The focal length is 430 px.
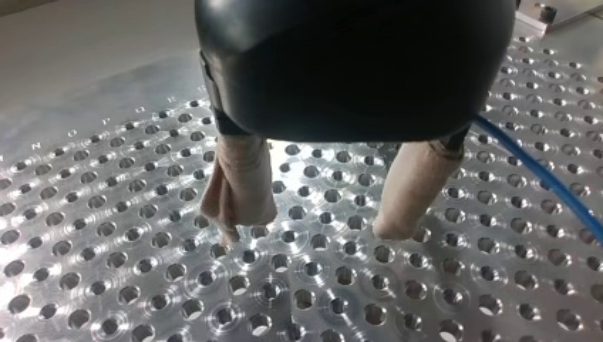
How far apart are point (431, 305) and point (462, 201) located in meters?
0.058

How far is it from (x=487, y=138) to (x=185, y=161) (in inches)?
6.41

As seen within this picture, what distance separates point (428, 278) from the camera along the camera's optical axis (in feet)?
0.582

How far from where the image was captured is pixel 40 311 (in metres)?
0.176

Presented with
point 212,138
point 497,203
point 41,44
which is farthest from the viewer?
point 41,44

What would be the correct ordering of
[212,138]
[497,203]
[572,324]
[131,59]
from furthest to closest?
[131,59]
[212,138]
[497,203]
[572,324]

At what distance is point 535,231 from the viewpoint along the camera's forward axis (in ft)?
0.627

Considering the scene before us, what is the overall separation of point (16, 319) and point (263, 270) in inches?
3.96

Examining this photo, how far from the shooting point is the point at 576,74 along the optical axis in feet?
0.886

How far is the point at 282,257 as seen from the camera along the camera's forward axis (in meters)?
0.188

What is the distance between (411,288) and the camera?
6.86 inches

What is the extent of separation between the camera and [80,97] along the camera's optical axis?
0.912ft

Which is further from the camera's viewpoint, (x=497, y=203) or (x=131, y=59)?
(x=131, y=59)

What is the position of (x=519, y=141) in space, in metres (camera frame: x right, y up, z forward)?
(0.113, 0.023, 0.231)

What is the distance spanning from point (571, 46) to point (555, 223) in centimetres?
16.4

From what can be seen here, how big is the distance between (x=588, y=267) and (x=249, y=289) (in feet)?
0.456

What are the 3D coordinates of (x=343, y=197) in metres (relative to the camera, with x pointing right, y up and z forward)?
(0.018, -0.006, 0.210)

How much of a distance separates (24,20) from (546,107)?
40.2 centimetres

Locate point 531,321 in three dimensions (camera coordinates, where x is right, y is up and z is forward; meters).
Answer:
(0.084, -0.051, 0.163)

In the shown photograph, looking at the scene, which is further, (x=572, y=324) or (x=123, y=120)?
(x=123, y=120)

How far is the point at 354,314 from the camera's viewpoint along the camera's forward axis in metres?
0.168

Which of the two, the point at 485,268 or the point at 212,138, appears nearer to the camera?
the point at 485,268

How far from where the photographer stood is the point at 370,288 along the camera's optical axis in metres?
0.175
